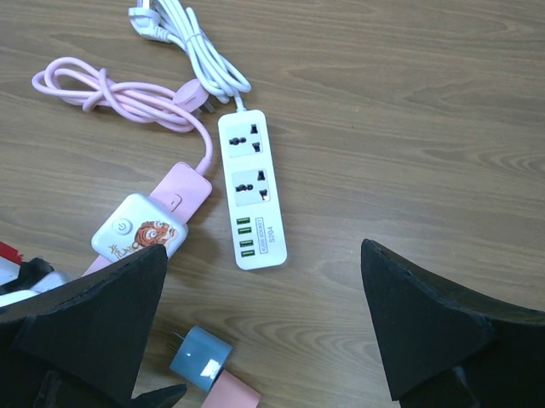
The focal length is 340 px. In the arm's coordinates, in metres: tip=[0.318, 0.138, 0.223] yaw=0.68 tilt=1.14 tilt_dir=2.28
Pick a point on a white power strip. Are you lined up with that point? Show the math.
White power strip: at (250, 182)
Spot straight below the gripper: (282, 276)
Error right in the image ≈ -0.028 m
Error up in the image ≈ 0.087 m
Image right, in the arm's axes = (cos(yaw), sin(yaw)) = (cos(0.68), sin(0.68)) = (0.778, 0.629)
Image up, in the arm's axes = (-sin(yaw), cos(yaw)) = (-0.629, 0.778)
Move = error right · image right + error up · image up = -0.028 · (0.778, 0.629) + 0.087 · (-0.629, 0.778) = (-0.077, 0.050) m
Target = tip + move = (0.318, 0.138) + (-0.077, 0.050) = (0.241, 0.188) m
Length of the move = √((-0.077)² + 0.050²) = 0.092 m
Lined up (within 0.02 m)? 0.092 ≥ 0.02, so no
